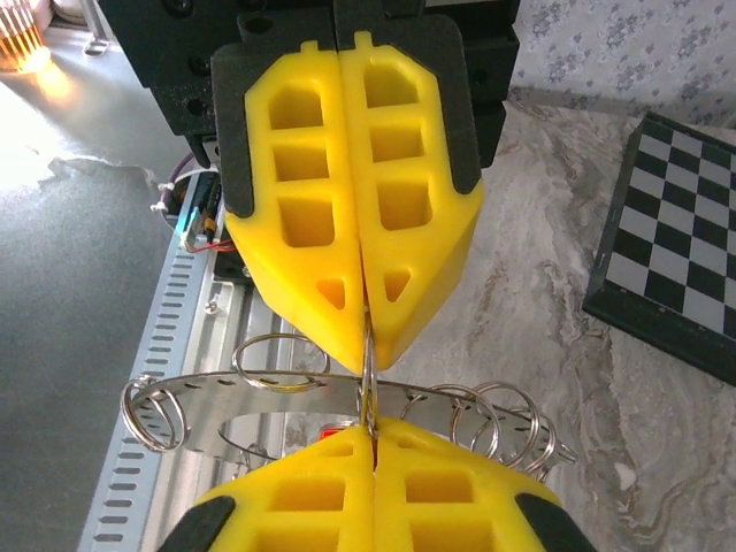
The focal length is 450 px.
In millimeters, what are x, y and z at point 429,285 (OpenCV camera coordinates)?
(11, 2, 85)

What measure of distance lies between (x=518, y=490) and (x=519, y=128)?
0.647 m

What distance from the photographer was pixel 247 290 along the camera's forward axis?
0.430 metres

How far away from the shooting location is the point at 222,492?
0.066 meters

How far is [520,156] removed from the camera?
1.968 ft

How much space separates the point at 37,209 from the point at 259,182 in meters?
0.479

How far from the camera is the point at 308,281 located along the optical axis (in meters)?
0.083

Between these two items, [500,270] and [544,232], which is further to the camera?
[544,232]

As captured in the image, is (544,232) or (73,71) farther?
(73,71)

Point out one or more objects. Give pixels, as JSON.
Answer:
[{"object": "tiny key", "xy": [329, 435]}, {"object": "keyring", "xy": [179, 420]}]

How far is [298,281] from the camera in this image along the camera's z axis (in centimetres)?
8.3

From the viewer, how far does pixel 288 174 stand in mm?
93

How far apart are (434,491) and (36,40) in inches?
28.11

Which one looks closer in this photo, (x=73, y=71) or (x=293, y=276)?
(x=293, y=276)

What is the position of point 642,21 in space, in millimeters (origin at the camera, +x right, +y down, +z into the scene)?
(388, -364, 633)

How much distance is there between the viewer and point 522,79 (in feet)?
2.322

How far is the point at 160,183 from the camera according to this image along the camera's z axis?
48.7 centimetres

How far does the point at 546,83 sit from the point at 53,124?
2.268ft
